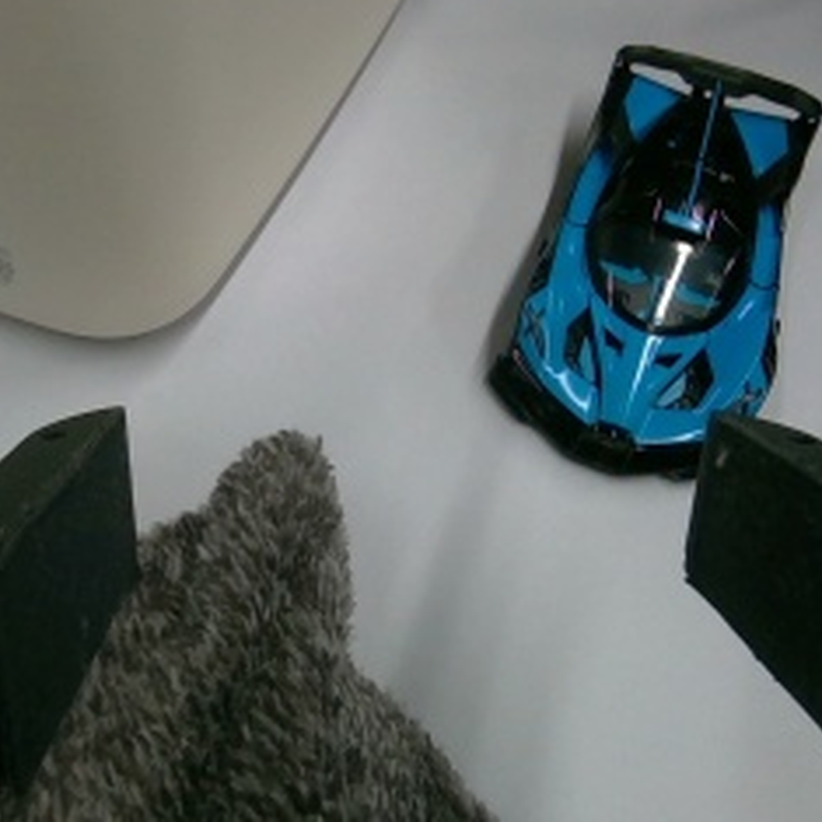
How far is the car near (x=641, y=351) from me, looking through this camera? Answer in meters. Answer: About 0.196 meters.
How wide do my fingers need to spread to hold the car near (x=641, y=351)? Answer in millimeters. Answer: About 64 millimeters.
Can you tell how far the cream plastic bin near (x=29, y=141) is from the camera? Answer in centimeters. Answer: About 14.2 centimeters.
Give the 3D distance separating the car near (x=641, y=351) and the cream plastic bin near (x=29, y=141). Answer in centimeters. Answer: About 15.1 centimeters.
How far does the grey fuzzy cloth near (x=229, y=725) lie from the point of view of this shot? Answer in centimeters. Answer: About 11.9 centimeters.
